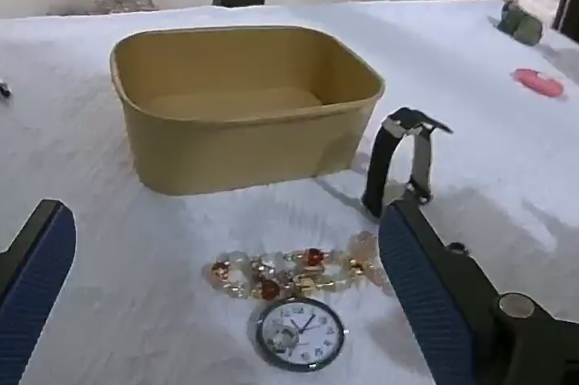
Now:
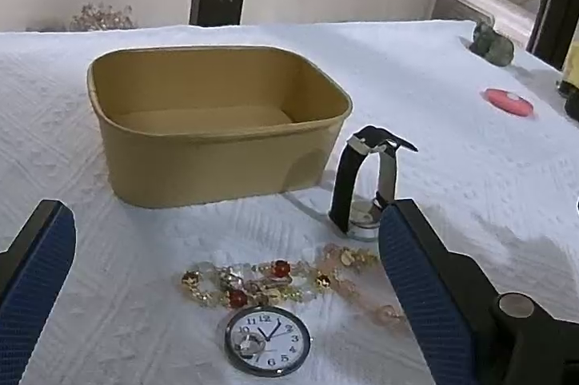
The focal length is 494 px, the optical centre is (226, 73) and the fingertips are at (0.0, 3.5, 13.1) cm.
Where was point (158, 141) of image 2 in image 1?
[184, 126]
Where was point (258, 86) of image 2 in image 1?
[286, 68]
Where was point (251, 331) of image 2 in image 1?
[284, 323]
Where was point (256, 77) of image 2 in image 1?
[284, 59]
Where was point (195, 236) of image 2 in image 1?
[225, 223]
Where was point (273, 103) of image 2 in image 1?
[302, 85]
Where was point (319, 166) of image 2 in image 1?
[351, 149]
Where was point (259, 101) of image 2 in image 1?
[288, 83]
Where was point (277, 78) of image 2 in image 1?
[306, 59]
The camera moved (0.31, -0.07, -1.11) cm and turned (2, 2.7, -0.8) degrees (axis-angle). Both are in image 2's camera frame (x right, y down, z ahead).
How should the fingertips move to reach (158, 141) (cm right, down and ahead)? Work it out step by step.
Same point in image 1: (184, 126)
Lens distortion: small
Without the rotation = (184, 126) rotated by (-2, -2.7, 0.8) degrees = (159, 143)
Disparity in y = 143 − 141 = 2 px, too small to triangulate
Estimated depth ≈ 25.5 cm
Right of the camera = (x − centre x) × depth ÷ focal length = (158 − 226) × 25.5 ÷ 494 = -3.5 cm
Down from the camera = (y − centre y) × depth ÷ focal length = (141 − 73) × 25.5 ÷ 494 = 3.5 cm
Offset = (right, down, depth) − fingertips = (-3.5, 3.5, 25.5) − (0.0, 3.5, 13.1) = (-3.5, 0.0, 12.4) cm
Would closing now pinch that exact spot? no
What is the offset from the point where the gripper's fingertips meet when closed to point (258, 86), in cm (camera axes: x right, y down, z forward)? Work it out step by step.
Same point in image 1: (286, 68)
Lens distortion: small
Without the rotation = (286, 68) rotated by (-2, -2.7, 0.8) degrees = (262, 86)
Disparity in x = 262 − 258 = 4 px, too small to triangulate
Estimated depth ≈ 38.6 cm
Right of the camera = (x − centre x) × depth ÷ focal length = (258 − 226) × 38.6 ÷ 494 = 2.5 cm
Down from the camera = (y − centre y) × depth ÷ focal length = (86 − 73) × 38.6 ÷ 494 = 1.0 cm
Offset = (right, down, depth) − fingertips = (2.5, 1.0, 38.6) − (0.0, 3.5, 13.1) = (2.5, -2.5, 25.5) cm
Would closing now pinch that exact spot? no
